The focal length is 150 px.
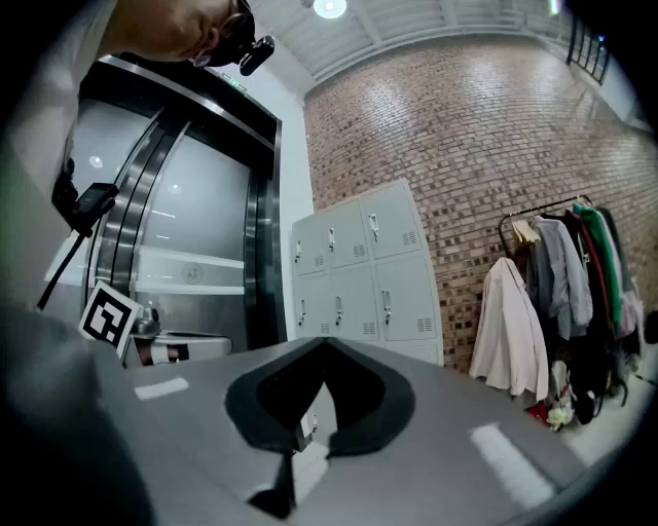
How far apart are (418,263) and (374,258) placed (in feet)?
0.75

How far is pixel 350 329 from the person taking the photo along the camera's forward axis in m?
0.83

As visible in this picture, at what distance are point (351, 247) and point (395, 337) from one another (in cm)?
55.0

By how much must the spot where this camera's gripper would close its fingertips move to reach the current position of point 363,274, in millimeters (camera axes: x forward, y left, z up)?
(737, -193, -42)

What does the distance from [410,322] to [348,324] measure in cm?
34.5

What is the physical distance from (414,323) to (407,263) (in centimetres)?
29.1

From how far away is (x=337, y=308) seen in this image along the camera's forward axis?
898mm

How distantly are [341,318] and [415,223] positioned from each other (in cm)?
66.4

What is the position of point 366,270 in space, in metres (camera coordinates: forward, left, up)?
(0.837, -0.202, -0.072)

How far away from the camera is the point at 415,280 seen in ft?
2.25

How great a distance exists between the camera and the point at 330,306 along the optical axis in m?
0.93

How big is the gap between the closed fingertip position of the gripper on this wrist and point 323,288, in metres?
0.88

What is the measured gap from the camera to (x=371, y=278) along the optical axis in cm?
81.4

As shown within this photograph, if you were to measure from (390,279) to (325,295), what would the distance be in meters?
0.41

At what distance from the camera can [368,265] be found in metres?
0.83

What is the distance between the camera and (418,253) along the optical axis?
694 mm

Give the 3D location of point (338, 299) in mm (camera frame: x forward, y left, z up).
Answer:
(905, -53, -250)

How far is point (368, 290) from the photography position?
81.3 centimetres

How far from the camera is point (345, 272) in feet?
2.97

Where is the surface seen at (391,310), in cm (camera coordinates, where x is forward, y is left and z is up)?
(72.8, -30.8, -26.8)
